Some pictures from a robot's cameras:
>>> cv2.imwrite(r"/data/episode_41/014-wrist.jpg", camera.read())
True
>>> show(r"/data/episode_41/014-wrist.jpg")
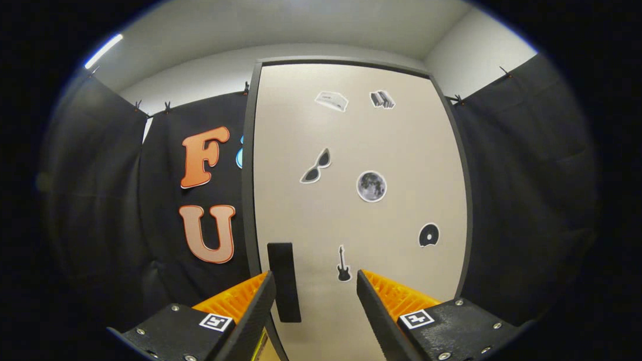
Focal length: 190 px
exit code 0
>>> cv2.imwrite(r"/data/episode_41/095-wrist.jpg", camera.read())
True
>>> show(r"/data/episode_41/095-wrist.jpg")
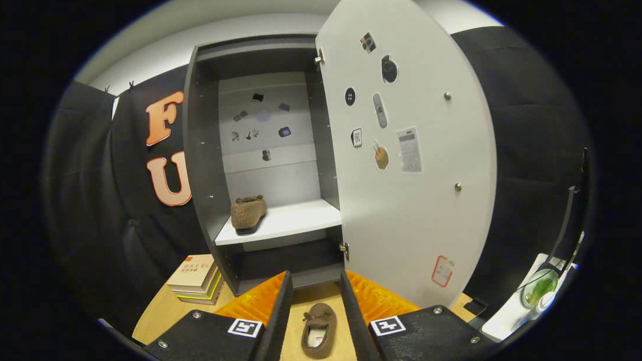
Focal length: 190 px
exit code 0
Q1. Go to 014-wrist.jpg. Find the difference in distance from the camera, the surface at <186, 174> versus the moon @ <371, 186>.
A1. Roughly 52.6 centimetres

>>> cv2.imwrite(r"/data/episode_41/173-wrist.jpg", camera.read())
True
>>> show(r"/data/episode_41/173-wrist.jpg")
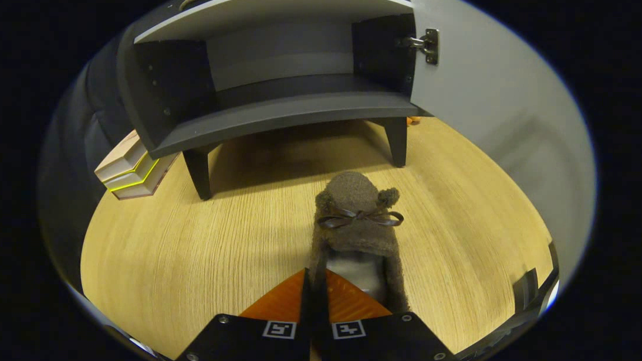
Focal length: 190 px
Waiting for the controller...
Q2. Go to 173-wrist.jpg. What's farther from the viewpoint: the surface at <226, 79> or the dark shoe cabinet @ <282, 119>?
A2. The surface at <226, 79>

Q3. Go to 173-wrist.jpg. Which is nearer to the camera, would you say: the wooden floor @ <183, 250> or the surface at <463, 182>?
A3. The wooden floor @ <183, 250>

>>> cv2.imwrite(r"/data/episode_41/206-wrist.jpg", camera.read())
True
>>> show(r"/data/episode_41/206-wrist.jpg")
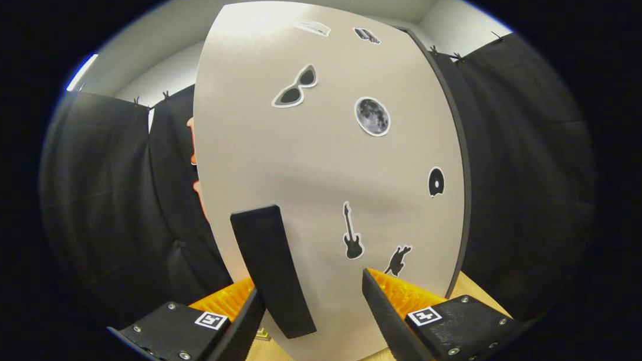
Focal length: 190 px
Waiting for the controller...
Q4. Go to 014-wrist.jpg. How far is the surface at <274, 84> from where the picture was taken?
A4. Roughly 28.4 centimetres

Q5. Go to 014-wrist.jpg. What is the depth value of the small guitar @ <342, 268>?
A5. Roughly 23.8 centimetres

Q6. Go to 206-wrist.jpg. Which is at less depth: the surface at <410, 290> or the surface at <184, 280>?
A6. The surface at <410, 290>

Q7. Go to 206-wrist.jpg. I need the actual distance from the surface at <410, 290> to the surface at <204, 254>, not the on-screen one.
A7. Roughly 98.7 centimetres

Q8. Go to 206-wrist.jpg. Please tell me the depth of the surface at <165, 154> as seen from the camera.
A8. Roughly 77.8 centimetres

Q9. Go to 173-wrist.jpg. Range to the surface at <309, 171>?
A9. Roughly 29.6 centimetres

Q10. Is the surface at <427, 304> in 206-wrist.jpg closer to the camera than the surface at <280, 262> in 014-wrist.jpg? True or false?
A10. True

